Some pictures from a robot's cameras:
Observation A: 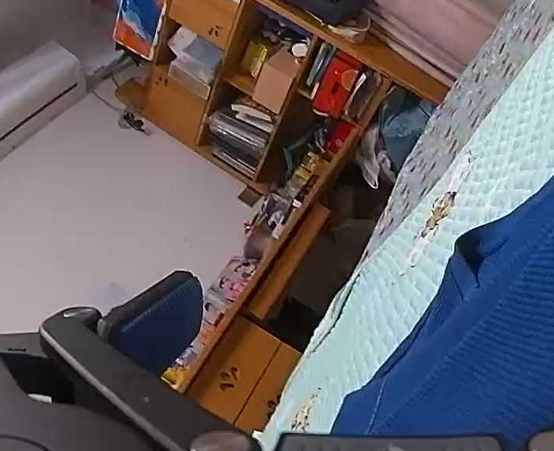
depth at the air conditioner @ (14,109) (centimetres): 246
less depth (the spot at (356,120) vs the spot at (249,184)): spot at (356,120)
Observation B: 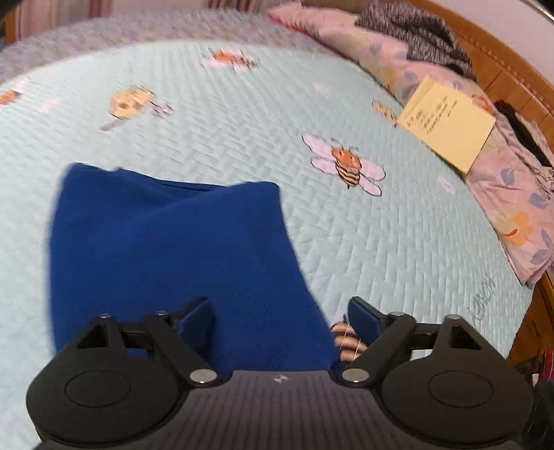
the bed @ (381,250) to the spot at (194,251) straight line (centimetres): 21
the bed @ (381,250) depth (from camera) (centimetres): 30
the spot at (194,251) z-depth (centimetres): 19
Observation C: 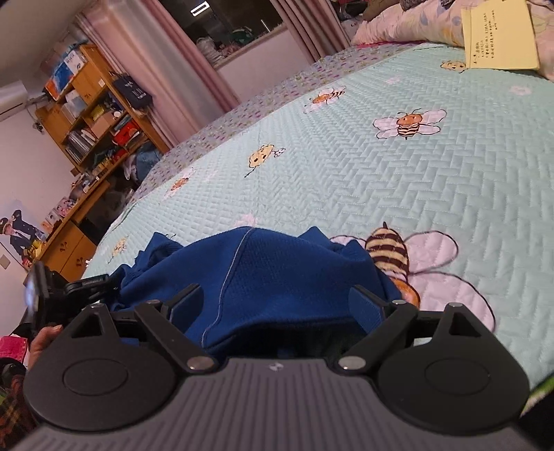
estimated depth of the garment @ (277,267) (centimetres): 22
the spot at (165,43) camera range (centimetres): 181
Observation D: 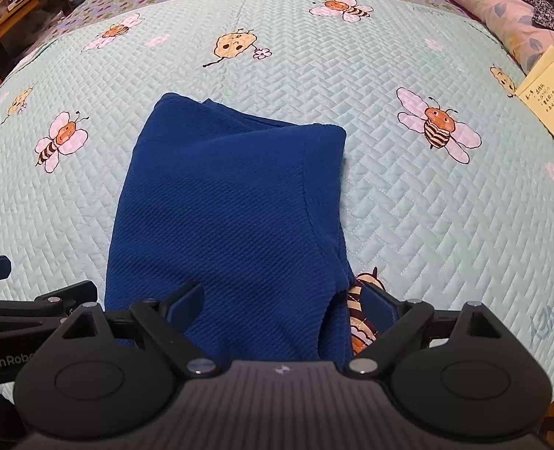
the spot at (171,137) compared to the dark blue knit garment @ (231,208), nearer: dark blue knit garment @ (231,208)
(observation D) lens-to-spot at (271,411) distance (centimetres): 4
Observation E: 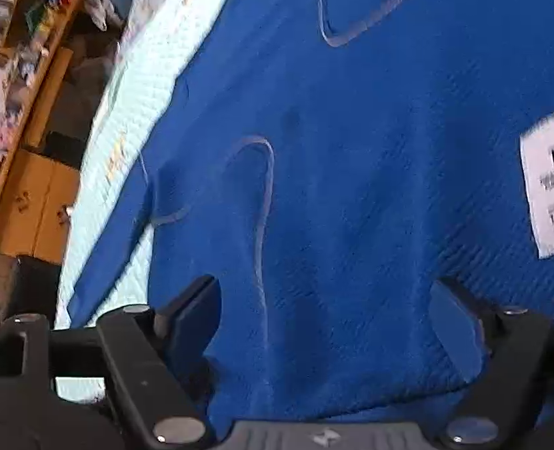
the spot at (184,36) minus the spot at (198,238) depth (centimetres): 30
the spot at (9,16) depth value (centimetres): 221
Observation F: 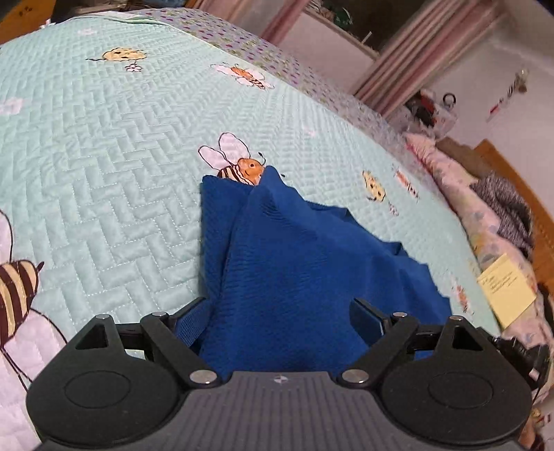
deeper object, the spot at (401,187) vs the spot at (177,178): spot at (401,187)
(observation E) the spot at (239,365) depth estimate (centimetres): 28
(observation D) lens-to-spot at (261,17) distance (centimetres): 46
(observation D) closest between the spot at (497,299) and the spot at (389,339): spot at (389,339)
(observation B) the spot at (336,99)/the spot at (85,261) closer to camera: spot at (85,261)
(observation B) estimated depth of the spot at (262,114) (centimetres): 39
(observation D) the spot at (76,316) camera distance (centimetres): 7
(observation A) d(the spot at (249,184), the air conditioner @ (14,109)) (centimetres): 121
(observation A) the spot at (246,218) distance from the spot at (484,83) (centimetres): 179
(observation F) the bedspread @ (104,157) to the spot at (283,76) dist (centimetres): 76
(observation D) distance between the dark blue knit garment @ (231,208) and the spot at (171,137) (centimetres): 11
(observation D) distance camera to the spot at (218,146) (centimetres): 26
